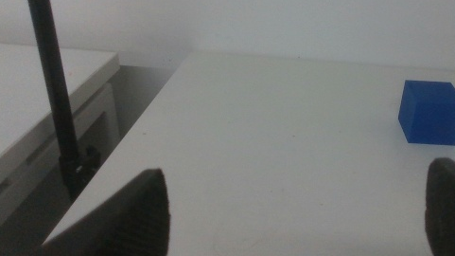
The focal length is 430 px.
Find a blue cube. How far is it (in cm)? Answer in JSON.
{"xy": [433, 104], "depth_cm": 43.9}
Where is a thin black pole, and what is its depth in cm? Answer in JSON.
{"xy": [63, 128], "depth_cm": 47.2}
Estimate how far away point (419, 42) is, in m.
0.630
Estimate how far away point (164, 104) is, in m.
0.525
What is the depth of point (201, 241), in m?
0.333
